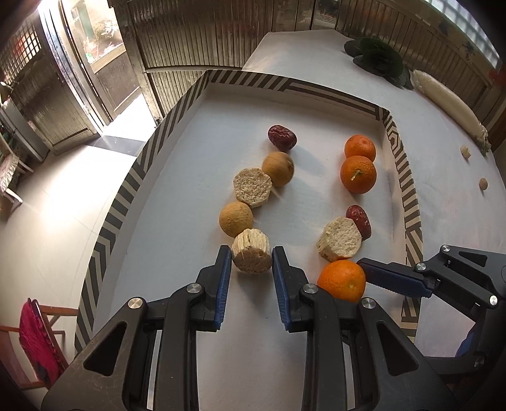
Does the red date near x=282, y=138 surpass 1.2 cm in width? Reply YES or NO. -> YES
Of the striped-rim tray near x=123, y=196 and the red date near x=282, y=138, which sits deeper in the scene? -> Given the striped-rim tray near x=123, y=196 and the red date near x=282, y=138, the farther one from the lens is the red date.
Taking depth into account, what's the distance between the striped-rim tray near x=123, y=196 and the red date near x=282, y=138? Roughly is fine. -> The striped-rim tray near x=123, y=196 and the red date near x=282, y=138 are 14 cm apart.
